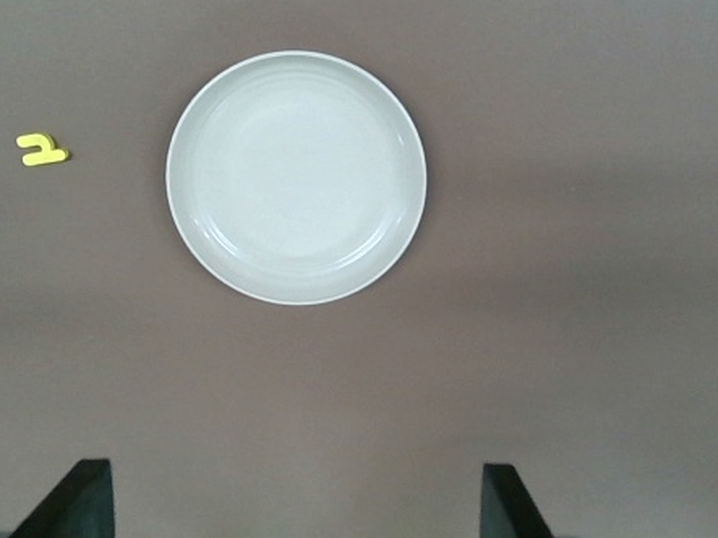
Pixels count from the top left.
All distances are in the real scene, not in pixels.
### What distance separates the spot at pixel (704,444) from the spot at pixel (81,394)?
58.7 cm

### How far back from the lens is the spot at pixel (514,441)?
60.1 cm

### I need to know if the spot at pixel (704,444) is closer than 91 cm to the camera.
yes

